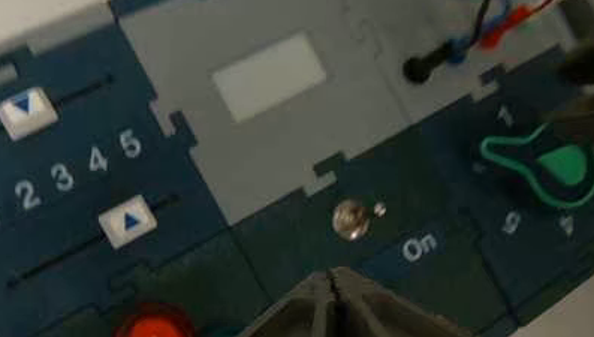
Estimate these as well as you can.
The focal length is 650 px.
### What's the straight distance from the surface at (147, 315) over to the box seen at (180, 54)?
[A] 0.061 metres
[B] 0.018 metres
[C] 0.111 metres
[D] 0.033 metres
[C]

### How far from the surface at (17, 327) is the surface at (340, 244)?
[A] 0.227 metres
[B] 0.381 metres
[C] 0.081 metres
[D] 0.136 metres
[D]

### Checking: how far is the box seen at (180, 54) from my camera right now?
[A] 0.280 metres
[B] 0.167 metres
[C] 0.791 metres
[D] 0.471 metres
[A]

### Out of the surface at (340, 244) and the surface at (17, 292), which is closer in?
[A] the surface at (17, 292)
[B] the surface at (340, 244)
[A]

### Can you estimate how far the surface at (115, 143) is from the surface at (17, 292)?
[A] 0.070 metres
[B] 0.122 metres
[A]

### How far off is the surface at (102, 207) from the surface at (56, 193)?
0.019 metres

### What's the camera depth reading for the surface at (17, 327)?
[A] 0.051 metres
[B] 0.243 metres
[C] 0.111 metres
[B]

